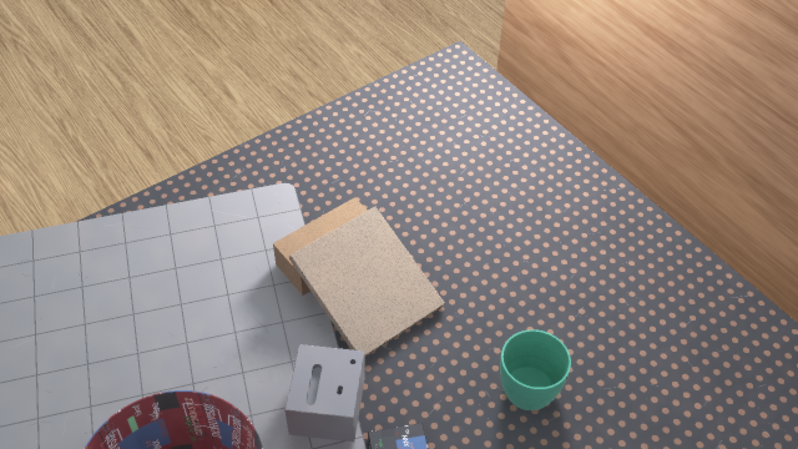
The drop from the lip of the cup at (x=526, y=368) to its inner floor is 5cm.
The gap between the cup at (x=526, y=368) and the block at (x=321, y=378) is 12cm.
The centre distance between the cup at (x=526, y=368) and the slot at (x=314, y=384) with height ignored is 20cm.
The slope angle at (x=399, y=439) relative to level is 0°.
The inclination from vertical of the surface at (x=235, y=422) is 6°.
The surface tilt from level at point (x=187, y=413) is 84°.
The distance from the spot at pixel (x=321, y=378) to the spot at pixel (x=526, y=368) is 20cm.
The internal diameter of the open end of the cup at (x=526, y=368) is 6cm.
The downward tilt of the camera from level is 50°.
